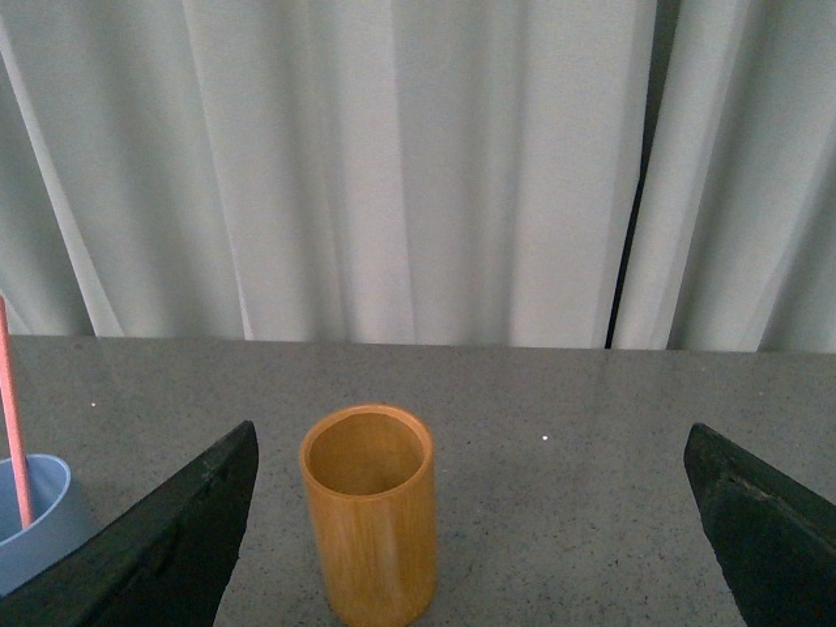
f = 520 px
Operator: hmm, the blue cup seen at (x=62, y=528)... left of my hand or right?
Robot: left
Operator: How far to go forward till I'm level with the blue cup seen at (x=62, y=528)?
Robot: about 135 millimetres
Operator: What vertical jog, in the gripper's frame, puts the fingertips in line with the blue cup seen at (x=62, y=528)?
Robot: down by 202 millimetres
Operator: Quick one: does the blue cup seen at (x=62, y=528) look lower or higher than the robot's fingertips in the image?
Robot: lower
